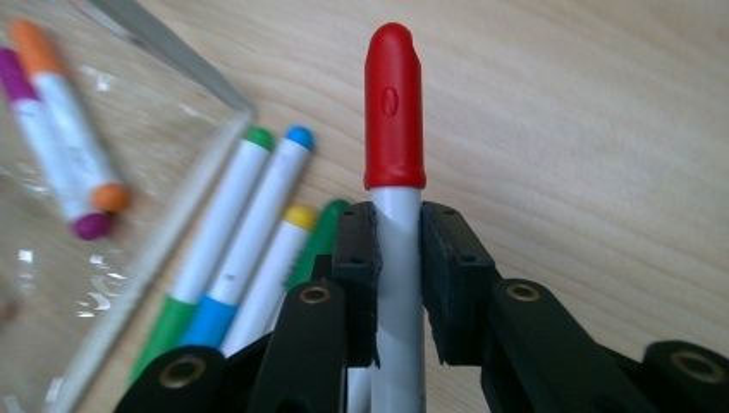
the red-capped marker at pixel <394, 110> / the surface at <401, 179> distance (inches): 0.7
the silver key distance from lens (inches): silver key not found
measured depth of the surface at <427, 141> (inches): 7.3
deeper object, the surface at <100, 54> vs the surface at <597, 117>: surface at <100, 54>
the surface at <243, 360> distance from the purple marker at pixel <49, 155> (inches): 7.8
